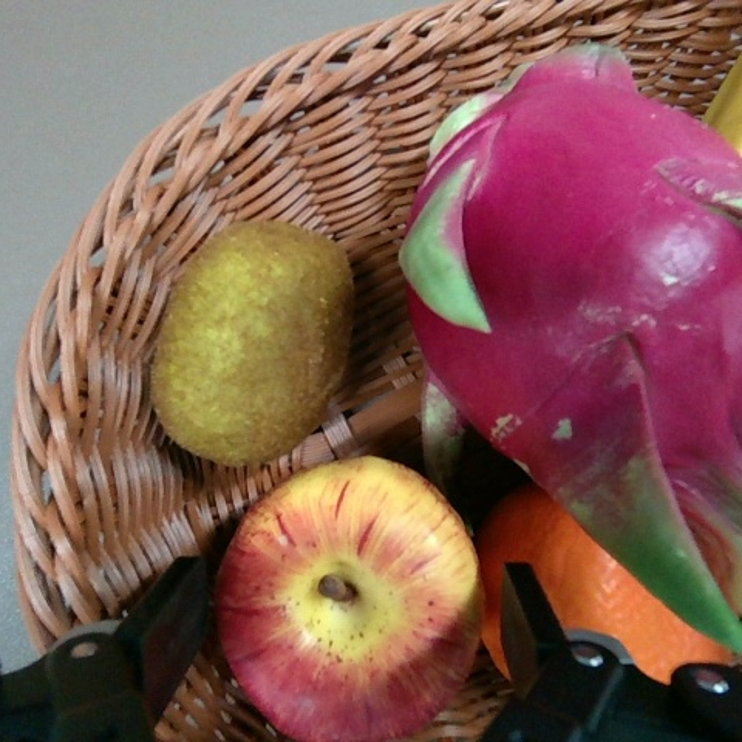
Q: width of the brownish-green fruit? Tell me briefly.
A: About 51 millimetres.
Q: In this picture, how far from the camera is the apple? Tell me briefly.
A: Around 150 millimetres.
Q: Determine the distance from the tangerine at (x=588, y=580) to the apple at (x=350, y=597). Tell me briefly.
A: Roughly 61 millimetres.
